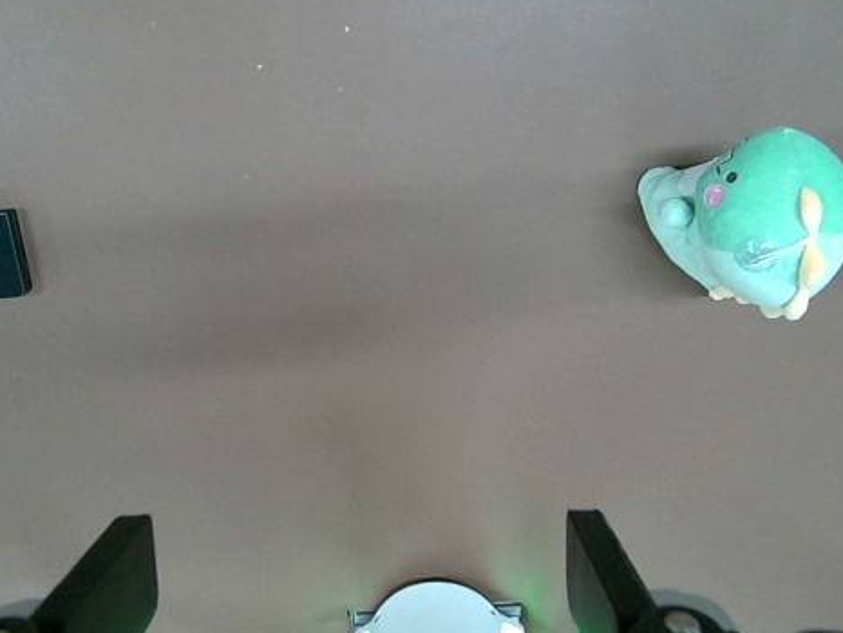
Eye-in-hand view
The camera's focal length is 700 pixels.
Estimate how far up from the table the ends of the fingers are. The tips are 49.0 centimeters up.
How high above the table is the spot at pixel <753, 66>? It's 0.0 centimeters up.
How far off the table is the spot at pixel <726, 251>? It's 15.5 centimeters up.
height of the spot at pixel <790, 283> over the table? Its height is 17.2 centimeters.
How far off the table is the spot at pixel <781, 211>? It's 17.4 centimeters up.
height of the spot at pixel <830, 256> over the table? It's 17.9 centimeters up.
